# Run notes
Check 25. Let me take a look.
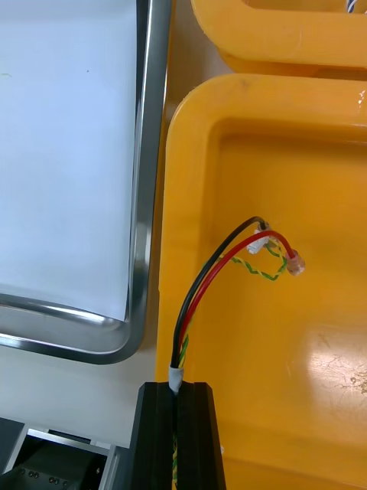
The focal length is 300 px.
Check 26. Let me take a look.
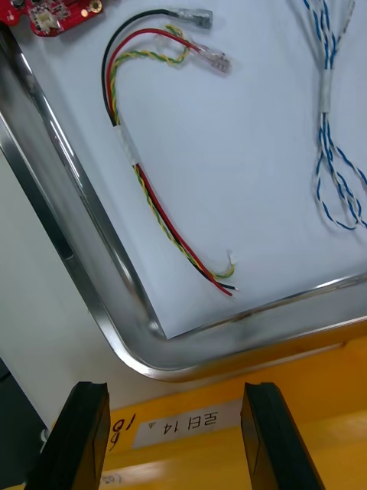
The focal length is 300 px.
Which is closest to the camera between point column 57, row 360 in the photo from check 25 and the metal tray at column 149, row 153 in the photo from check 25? The metal tray at column 149, row 153 in the photo from check 25
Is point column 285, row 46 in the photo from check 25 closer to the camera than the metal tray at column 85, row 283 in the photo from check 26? Yes
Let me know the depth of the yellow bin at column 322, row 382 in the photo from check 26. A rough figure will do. 166mm
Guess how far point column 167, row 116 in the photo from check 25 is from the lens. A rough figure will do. 181mm
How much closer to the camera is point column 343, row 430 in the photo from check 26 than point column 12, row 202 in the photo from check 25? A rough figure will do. 76mm
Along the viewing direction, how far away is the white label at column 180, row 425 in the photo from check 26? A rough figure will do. 189mm
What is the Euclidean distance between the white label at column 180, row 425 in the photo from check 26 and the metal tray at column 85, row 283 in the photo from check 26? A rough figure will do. 107mm
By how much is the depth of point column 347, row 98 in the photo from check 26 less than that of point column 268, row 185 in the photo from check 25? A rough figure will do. 31mm
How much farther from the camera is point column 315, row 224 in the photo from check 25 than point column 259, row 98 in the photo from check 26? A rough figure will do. 26mm
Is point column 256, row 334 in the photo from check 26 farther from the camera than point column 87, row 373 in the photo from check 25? No
